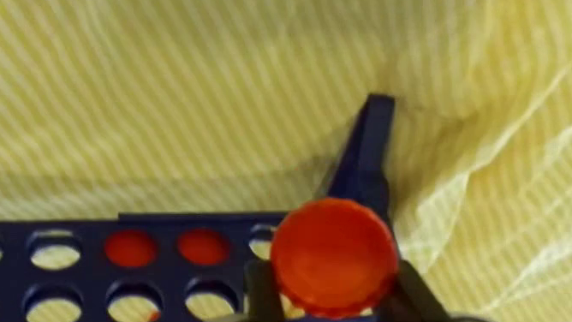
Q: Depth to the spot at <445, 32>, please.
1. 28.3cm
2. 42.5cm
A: 1.
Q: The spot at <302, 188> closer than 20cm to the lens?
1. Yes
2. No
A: 2.
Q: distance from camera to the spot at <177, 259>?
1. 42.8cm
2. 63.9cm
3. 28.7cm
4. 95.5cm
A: 3.
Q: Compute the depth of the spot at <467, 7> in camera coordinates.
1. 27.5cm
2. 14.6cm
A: 1.
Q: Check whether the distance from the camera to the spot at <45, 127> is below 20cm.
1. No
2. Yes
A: 1.
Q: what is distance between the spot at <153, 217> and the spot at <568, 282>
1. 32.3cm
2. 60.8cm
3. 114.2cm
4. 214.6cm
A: 1.
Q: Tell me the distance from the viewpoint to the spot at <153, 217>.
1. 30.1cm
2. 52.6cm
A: 1.
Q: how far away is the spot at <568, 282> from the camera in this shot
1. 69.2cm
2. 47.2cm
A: 2.
